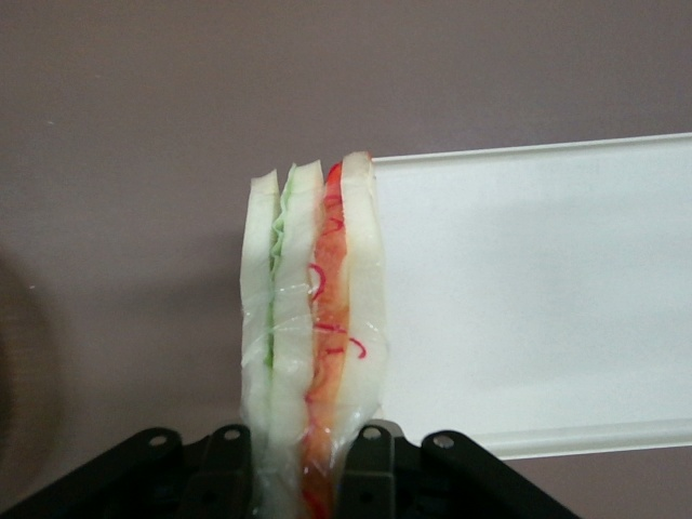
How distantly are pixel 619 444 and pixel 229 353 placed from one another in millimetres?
356

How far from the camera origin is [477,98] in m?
0.346

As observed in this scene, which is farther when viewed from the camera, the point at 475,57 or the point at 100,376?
the point at 100,376

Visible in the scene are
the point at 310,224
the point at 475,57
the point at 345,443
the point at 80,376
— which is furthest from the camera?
the point at 80,376

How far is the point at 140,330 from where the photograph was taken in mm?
366

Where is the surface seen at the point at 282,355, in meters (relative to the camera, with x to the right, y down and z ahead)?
(-0.019, 0.026, 0.121)

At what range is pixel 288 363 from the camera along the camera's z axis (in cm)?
11.9

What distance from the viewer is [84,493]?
0.299 feet

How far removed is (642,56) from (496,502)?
15.59 inches

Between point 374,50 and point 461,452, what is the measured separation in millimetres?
327

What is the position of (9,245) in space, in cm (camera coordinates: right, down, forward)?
(-29.3, -1.7, 36.0)

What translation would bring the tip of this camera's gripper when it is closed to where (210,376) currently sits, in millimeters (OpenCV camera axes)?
(-110, 46, 206)

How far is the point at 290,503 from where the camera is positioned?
10.1 cm

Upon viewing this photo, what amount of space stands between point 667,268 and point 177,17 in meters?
0.463

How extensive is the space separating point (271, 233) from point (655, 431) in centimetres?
40.7

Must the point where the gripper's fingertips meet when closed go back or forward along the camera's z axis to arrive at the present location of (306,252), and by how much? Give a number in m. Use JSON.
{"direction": "back", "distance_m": 0.024}

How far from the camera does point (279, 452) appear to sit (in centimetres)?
10.6

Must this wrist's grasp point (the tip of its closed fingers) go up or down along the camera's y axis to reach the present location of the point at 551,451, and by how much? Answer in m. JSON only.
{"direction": "down", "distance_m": 0.114}

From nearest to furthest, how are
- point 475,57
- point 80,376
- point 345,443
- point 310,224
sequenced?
point 345,443 < point 310,224 < point 475,57 < point 80,376

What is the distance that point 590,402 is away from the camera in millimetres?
369

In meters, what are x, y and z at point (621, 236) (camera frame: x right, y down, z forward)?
(0.232, -0.025, 0.355)

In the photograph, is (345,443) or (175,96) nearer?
(345,443)

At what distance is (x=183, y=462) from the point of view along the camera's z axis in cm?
10.5

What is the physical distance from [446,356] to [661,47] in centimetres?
30.9

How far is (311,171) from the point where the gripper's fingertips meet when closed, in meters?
0.090

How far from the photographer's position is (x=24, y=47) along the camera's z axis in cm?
34.5
